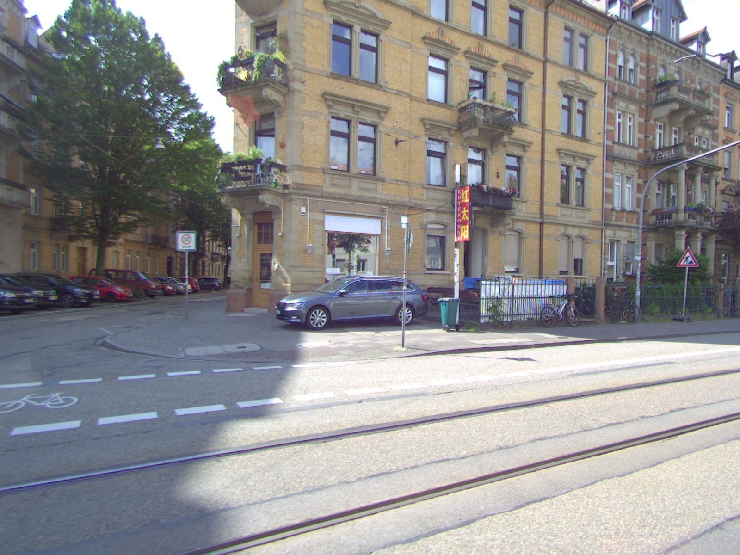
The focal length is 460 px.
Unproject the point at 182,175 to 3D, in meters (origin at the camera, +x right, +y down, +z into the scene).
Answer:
(-13.27, -6.98, 33.15)

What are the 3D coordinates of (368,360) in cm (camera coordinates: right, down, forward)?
(-1, 149, 849)

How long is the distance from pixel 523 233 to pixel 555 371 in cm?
1645

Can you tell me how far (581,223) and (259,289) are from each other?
57.2 ft

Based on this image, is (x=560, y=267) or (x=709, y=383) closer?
(x=709, y=383)

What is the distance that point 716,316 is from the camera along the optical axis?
19269 millimetres

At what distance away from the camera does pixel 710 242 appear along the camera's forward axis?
27.4 m

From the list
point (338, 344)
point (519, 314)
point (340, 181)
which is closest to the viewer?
point (338, 344)

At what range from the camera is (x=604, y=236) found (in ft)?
84.3

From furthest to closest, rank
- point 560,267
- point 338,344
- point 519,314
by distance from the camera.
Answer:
point 560,267 > point 519,314 > point 338,344

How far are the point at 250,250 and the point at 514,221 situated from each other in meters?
12.7

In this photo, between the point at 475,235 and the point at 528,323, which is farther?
the point at 475,235

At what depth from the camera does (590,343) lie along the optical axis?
10769 mm

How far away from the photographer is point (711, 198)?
31189 mm

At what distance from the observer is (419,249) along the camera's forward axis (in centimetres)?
1977

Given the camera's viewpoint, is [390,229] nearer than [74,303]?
Yes

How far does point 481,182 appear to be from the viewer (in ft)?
64.6

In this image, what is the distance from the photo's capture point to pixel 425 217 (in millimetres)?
20015

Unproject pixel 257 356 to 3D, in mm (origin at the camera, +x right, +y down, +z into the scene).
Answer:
(-2165, 1475, 8904)

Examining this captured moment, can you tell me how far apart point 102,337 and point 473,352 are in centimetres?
872

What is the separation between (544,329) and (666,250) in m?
16.1

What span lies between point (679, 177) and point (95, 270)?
3676cm

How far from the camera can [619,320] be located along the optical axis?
634 inches
